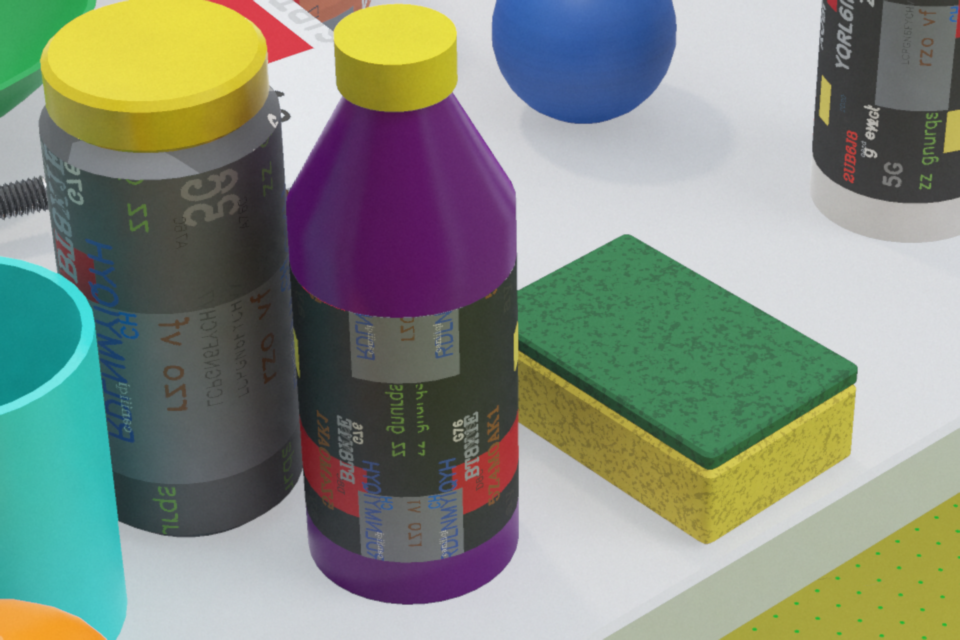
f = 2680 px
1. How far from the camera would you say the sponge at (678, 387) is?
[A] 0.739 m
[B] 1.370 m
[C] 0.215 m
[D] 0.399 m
A
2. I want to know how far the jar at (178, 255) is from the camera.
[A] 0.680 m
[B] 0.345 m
A
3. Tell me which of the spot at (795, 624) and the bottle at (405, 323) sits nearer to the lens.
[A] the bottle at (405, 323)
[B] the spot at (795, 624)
A
